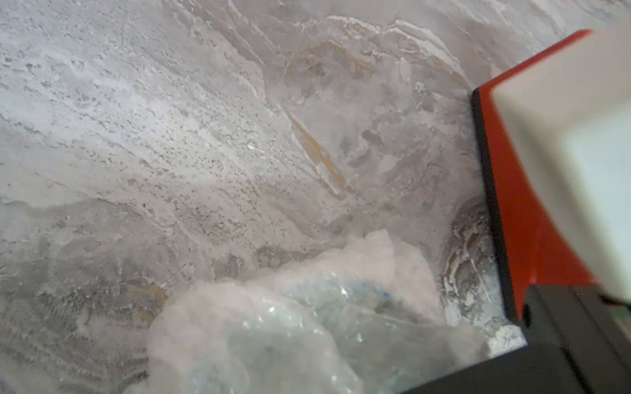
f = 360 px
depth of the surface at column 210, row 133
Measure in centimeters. 17.3
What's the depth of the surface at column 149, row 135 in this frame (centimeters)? 15.6
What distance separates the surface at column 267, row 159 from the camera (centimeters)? 18.8
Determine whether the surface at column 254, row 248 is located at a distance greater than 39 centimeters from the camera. no
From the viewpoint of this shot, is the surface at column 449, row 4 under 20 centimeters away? no
